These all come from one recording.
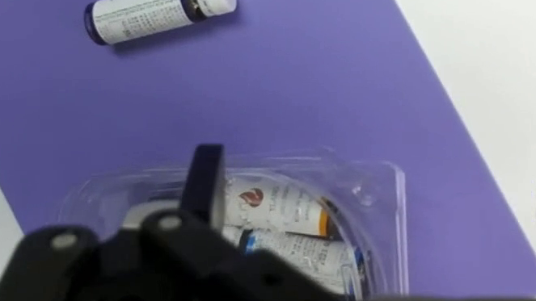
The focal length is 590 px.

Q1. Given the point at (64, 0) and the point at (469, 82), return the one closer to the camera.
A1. the point at (469, 82)

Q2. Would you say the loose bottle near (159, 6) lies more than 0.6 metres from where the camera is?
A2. no

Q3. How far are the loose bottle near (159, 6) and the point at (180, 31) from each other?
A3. approx. 0.027 metres

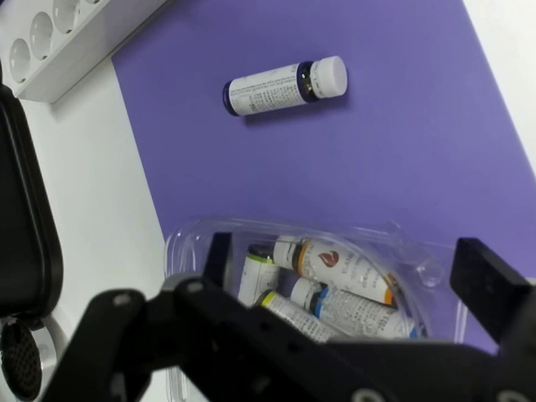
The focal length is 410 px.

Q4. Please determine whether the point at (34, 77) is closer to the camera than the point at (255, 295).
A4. no

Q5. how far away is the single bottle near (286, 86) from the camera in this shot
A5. approx. 0.242 metres

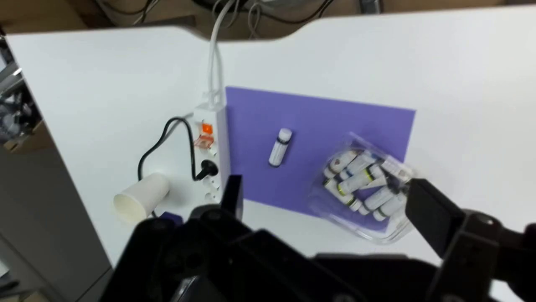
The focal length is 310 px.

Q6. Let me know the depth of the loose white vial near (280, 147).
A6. approx. 0.559 metres

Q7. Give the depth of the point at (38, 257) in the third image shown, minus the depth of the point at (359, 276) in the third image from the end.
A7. 1.031 metres

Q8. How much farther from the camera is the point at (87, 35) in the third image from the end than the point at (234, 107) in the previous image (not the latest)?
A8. 0.068 metres

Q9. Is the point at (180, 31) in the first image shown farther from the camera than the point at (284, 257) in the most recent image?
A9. yes

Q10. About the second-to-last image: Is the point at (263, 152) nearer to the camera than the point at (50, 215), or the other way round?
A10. the point at (263, 152)

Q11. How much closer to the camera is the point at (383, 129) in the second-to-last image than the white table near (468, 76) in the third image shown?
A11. 0.193 metres

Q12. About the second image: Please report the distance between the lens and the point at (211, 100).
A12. approx. 0.304 metres

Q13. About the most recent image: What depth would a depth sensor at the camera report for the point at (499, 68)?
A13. approx. 0.414 metres

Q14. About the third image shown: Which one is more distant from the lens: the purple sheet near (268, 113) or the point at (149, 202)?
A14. the point at (149, 202)

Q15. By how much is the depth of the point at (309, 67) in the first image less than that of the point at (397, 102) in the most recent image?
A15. 0.176 metres

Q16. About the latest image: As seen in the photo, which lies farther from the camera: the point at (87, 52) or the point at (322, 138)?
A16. the point at (87, 52)

